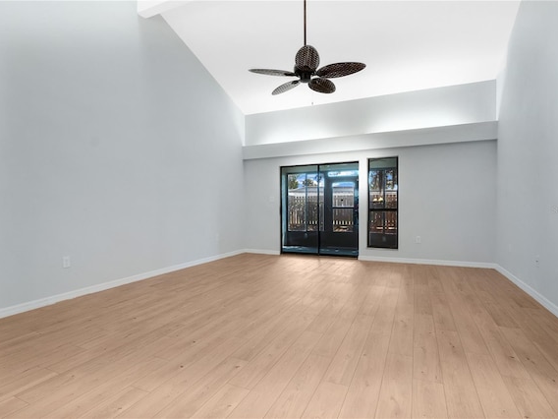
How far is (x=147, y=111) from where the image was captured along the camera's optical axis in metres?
4.78

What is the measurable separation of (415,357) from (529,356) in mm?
839

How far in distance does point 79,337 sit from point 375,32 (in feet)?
18.8

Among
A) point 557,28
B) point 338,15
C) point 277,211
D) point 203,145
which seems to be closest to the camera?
point 557,28

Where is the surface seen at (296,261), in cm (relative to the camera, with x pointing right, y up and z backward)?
(36, -110, -638)

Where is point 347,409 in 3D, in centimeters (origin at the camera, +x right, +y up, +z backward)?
(36, -107, -161)

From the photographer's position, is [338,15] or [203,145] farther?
[203,145]

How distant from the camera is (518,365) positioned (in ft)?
6.89

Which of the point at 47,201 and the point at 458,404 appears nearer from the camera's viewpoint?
the point at 458,404

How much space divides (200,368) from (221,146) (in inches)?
210

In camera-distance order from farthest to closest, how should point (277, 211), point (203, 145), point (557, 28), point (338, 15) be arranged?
point (277, 211) > point (203, 145) > point (338, 15) > point (557, 28)

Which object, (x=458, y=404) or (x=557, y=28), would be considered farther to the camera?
(x=557, y=28)

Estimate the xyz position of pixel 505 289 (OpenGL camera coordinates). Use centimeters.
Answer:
(307, -109, -413)

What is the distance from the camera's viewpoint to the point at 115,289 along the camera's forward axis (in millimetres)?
4110

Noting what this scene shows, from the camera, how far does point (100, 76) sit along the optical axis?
13.3 ft

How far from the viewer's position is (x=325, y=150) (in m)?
6.59

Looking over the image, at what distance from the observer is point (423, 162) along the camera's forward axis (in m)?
6.03

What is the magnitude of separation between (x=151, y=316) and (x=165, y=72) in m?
4.10

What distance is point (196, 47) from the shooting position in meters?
5.73

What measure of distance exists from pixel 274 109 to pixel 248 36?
2155mm

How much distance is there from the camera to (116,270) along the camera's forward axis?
169 inches

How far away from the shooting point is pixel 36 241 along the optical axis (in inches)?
131

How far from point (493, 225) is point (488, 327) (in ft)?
11.4
